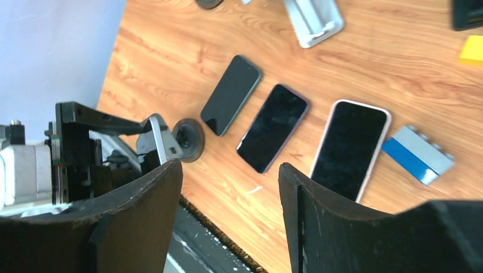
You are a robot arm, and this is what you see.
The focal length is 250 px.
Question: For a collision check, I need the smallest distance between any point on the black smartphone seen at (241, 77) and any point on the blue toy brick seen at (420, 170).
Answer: 9 inches.

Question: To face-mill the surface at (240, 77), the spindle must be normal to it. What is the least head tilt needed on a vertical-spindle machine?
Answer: 1°.

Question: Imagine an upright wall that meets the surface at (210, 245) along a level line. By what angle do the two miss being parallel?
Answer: 90°.

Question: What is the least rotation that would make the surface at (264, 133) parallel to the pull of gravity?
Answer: 89°.

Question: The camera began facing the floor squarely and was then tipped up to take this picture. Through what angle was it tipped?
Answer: 32°.

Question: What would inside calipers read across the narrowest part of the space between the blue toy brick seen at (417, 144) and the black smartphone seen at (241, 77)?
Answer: 9 inches.

